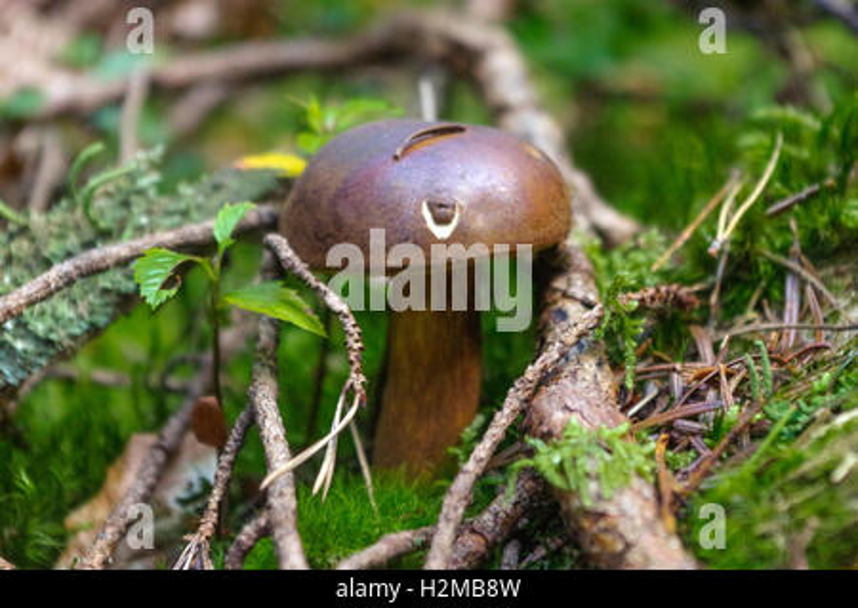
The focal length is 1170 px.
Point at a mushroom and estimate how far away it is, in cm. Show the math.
Position in the image: (426, 216)
Edge pixels: (422, 471), (429, 124)
Apparent span = sqrt((429 - 422)^2 + (471 - 124)^2) = 347 px
True span: about 9.0 cm
Depth = focal length * true span / apparent span = 1170 * 9.0 / 347 = 30.3 cm
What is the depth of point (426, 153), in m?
0.301
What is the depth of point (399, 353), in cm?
34.3
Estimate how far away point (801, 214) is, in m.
0.347
